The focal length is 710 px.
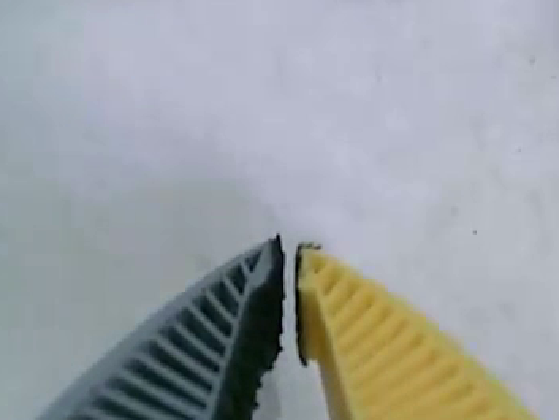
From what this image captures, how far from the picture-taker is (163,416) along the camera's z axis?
0.308 ft

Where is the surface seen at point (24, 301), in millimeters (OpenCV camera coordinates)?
(-56, 20, 166)

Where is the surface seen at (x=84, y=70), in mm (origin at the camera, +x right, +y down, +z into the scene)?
(-44, -31, 163)

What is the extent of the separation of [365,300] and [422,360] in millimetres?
16

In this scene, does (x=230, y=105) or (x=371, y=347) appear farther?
(x=230, y=105)

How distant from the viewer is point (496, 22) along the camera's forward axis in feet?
0.48

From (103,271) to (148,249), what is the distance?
11mm

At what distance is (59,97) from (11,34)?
1.9 cm

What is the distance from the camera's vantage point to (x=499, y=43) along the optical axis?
145 mm

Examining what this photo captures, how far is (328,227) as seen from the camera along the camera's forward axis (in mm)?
153

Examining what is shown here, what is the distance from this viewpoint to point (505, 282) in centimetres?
14.7

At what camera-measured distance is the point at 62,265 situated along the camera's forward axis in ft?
0.54

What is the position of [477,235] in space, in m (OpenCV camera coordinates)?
(0.041, 0.005, 0.147)

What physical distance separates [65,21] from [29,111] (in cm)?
2.2

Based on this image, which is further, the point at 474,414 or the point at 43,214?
the point at 43,214

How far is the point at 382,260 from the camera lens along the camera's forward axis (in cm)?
15.1

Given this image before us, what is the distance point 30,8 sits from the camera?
0.542 feet

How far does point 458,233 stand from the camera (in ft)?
0.49

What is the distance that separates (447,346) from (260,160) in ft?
0.22

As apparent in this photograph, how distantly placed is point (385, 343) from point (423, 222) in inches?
1.91

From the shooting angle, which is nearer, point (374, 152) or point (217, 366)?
point (217, 366)
